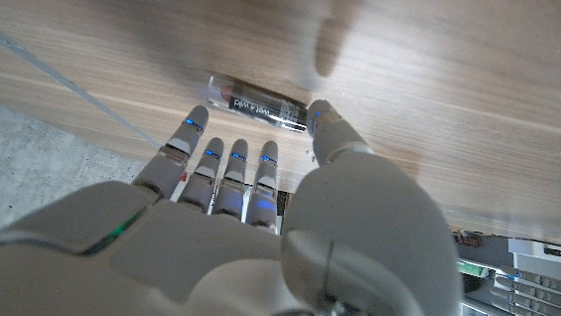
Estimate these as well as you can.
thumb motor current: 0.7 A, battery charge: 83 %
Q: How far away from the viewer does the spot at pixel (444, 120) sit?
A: Around 16.4 centimeters
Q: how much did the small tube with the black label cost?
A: Can't tell the price from the photo.
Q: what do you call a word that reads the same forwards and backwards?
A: It's called a palindrome.
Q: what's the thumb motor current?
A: 0.7 A
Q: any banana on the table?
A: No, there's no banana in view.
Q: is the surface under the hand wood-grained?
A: Yes, it has a light wood-grain look.
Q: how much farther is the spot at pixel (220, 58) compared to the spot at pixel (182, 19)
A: Around 2.4 centimeters
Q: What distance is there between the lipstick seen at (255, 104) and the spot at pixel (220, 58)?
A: Around 3.5 centimeters
